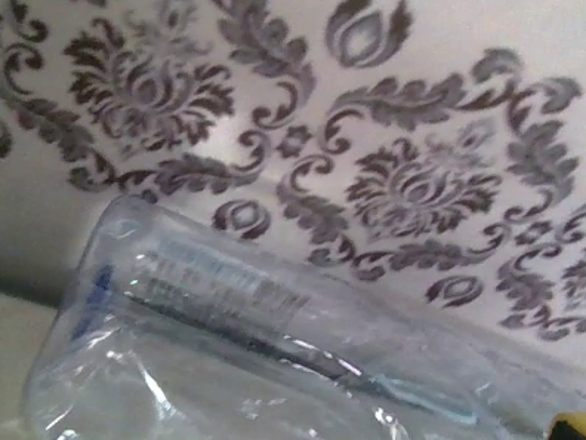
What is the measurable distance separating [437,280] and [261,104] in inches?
2.72

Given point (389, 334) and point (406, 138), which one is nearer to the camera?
point (406, 138)

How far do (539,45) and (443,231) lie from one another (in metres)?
0.049

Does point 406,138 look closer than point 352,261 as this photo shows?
Yes

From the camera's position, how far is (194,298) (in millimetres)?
148

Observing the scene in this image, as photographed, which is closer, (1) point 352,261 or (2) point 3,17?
(2) point 3,17

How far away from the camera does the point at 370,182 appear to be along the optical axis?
0.124 meters

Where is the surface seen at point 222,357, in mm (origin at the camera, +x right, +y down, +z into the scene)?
(-19, 36, 152)

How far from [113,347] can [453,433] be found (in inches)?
3.96

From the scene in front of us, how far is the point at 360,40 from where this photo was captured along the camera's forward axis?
9.8cm

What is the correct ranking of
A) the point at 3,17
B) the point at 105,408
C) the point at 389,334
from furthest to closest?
the point at 389,334 → the point at 105,408 → the point at 3,17

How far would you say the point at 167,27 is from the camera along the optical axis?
0.319 ft

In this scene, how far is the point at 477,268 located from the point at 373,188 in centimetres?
3.9

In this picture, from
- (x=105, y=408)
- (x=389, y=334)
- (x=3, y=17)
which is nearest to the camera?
(x=3, y=17)

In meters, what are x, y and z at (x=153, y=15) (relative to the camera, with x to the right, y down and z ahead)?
(-0.023, -0.034, 0.096)

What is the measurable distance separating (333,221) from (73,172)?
0.059m

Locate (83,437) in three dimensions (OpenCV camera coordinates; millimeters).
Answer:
(-49, 51, 133)

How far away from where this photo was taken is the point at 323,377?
161mm

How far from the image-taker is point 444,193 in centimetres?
12.5

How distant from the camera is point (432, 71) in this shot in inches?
4.02

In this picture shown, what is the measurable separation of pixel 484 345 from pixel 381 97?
3.70 inches

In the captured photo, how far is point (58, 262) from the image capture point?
0.150m

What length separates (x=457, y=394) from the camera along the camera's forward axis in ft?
0.564
